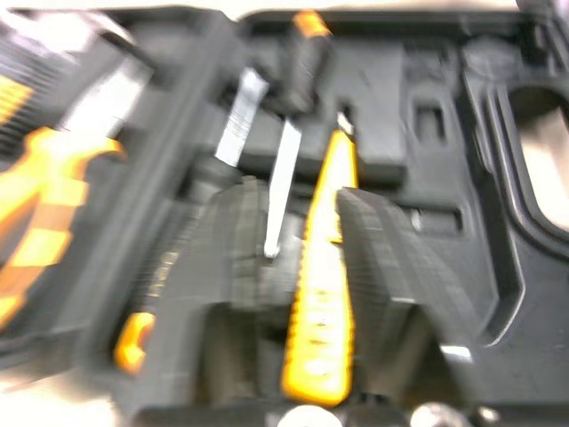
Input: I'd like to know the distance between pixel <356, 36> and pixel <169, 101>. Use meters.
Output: 0.119 m
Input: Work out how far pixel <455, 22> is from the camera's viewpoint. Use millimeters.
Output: 197 mm
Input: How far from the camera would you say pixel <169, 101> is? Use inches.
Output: 6.9 in
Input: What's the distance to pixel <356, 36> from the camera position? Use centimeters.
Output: 21.0 cm
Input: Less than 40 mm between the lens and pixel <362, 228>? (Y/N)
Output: N
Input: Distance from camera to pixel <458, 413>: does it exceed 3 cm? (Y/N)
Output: Y
